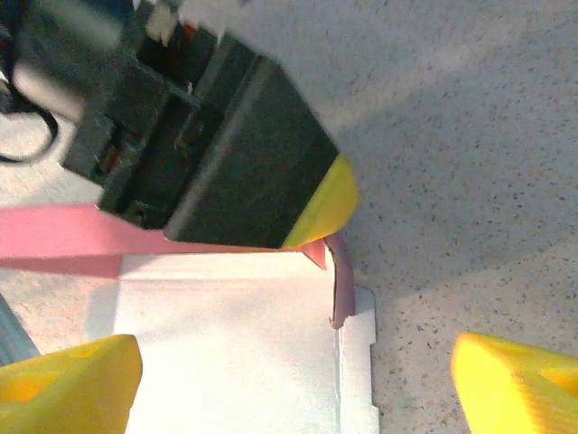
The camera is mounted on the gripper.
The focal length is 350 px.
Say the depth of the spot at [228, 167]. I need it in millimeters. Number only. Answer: 99
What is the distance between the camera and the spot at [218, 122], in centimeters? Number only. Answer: 10.1
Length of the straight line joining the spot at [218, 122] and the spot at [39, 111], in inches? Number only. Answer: 3.4
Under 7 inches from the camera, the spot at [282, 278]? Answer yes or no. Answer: no
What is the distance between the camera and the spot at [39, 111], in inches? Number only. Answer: 5.4
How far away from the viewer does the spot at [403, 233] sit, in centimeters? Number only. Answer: 25.7
